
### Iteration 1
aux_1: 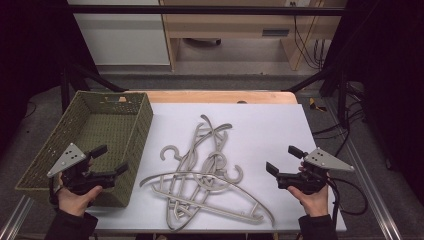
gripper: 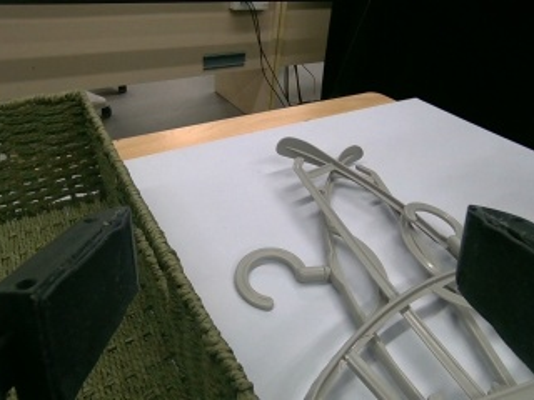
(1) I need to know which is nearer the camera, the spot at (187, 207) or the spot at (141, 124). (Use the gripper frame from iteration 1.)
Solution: the spot at (187, 207)

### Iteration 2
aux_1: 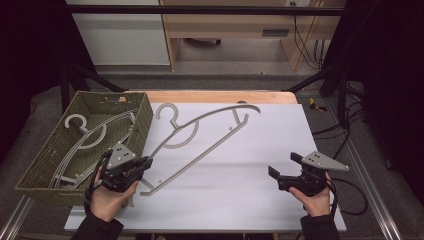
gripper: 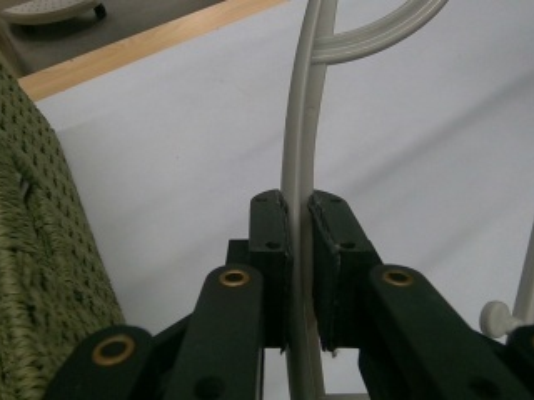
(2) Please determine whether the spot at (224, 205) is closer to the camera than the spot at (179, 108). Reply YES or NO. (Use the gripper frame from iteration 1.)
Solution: YES
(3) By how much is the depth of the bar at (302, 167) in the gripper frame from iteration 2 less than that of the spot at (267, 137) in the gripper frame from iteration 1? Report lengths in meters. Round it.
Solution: 0.44 meters
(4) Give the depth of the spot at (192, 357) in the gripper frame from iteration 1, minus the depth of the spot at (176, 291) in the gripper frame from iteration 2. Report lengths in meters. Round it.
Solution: -0.08 meters
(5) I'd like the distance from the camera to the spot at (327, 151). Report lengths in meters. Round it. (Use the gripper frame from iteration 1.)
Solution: about 0.52 meters
